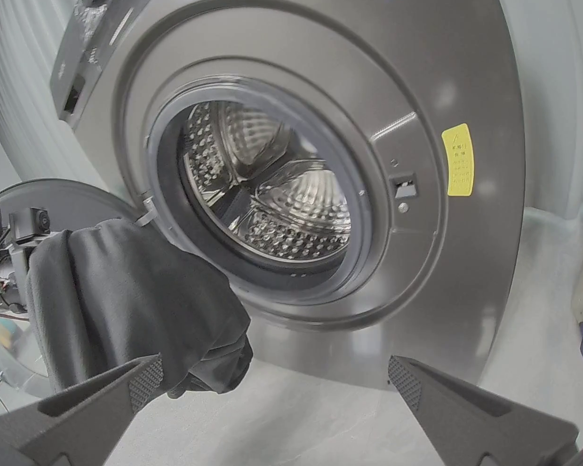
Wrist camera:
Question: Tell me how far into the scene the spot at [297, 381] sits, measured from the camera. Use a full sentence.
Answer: The distance from the camera to the spot at [297, 381] is 556mm.

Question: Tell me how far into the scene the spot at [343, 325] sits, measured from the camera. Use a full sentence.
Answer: The distance from the camera to the spot at [343, 325] is 357mm.

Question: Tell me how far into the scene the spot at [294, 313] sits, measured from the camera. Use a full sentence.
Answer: The distance from the camera to the spot at [294, 313] is 404mm.

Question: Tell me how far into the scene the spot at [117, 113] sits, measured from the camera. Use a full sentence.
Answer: The distance from the camera to the spot at [117, 113] is 271mm.

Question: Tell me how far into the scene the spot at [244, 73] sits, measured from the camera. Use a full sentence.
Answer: The distance from the camera to the spot at [244, 73] is 191mm.

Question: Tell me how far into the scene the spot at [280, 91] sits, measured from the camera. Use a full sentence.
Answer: The distance from the camera to the spot at [280, 91] is 189mm.

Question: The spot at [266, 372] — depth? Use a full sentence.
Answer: In this image, the depth of the spot at [266, 372] is roughly 612mm.

